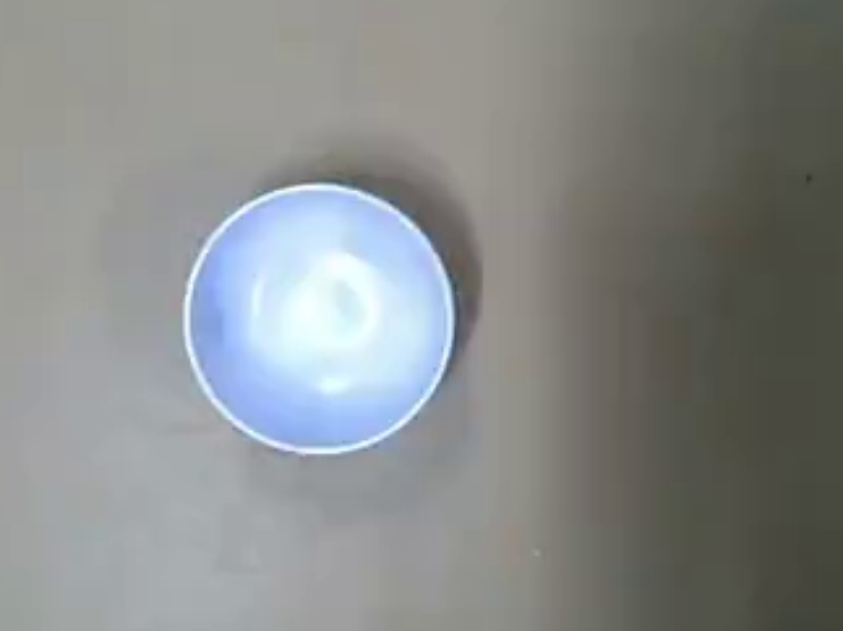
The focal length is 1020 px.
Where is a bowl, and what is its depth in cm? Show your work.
Position in the image: (322, 316)
Edge pixels: (183, 319), (452, 319)
Apparent size = 452 - 183 = 269 px
True size ≈ 13.8 cm
Distance = focal length * true size / apparent size = 1020 * 13.8 / 269 = 52.3 cm
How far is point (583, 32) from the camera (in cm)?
53.9
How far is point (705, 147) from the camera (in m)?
0.544
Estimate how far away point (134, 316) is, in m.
0.562
